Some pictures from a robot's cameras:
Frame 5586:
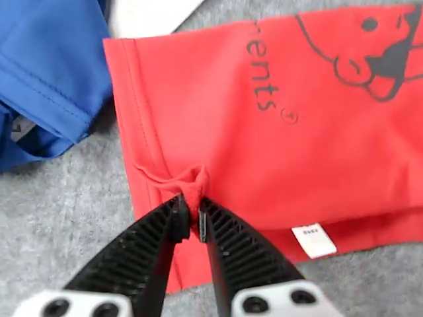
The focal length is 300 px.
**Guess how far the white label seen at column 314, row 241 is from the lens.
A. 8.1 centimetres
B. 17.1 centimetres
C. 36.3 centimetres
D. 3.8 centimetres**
B

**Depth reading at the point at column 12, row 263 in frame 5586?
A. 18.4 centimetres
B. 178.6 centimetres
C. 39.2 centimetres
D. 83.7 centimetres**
A

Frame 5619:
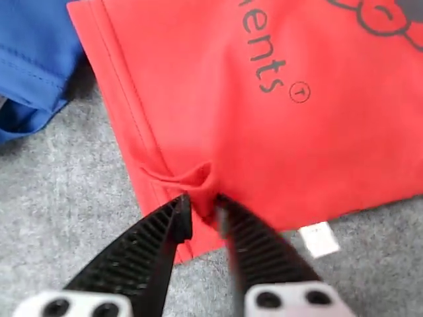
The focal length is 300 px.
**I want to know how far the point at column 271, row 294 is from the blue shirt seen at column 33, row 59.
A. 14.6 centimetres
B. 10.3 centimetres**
A

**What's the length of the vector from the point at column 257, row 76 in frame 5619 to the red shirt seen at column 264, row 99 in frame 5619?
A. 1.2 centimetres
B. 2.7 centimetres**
A

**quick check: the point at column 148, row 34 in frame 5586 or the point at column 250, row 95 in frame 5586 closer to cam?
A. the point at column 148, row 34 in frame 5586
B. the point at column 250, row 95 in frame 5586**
B

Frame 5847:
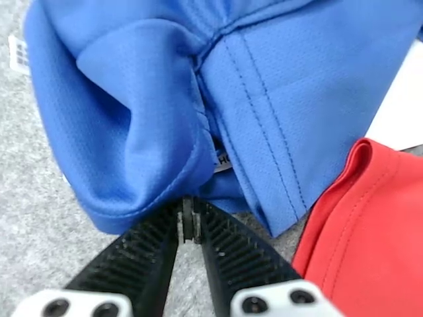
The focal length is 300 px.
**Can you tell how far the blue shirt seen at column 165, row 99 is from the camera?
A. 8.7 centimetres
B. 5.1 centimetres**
A

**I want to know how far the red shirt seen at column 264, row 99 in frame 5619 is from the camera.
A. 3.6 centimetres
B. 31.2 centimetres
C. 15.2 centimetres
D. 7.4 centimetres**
C

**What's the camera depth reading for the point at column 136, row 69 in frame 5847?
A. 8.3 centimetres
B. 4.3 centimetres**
A

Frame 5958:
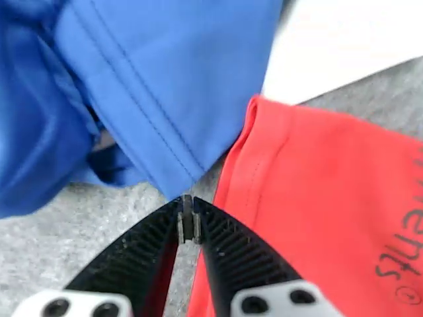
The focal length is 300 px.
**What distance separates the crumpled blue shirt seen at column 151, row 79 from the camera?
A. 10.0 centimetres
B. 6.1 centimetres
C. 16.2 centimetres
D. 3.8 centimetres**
A

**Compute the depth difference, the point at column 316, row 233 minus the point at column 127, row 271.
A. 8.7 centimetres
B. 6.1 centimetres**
B

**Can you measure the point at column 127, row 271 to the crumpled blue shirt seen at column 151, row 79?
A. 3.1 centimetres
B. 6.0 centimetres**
B

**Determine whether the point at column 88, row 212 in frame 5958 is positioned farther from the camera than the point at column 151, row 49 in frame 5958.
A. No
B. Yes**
B

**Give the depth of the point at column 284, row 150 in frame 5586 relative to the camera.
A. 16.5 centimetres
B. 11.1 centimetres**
A

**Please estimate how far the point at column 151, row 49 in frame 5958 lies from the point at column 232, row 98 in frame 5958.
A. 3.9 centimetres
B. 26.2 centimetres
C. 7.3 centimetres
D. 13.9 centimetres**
A

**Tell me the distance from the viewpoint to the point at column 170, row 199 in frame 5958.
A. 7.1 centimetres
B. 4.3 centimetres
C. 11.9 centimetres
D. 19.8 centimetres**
C

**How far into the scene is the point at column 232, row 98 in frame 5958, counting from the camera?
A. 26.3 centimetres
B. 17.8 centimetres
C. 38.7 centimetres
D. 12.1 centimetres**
D

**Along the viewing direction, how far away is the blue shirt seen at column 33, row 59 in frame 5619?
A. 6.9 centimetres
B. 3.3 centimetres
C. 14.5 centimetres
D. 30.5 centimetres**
C

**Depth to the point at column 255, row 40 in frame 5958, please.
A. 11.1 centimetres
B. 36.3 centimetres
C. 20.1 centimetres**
A

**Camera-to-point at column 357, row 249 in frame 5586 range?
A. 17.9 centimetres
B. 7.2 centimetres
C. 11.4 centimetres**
A

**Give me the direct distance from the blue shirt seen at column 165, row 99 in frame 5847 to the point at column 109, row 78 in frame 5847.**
1.7 centimetres

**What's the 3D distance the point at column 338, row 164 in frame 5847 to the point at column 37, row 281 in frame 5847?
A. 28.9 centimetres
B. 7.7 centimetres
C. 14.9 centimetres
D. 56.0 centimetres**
C

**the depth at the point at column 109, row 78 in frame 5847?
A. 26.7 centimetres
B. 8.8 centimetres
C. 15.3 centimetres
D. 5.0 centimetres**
B

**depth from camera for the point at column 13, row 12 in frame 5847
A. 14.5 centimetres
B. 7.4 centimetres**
A

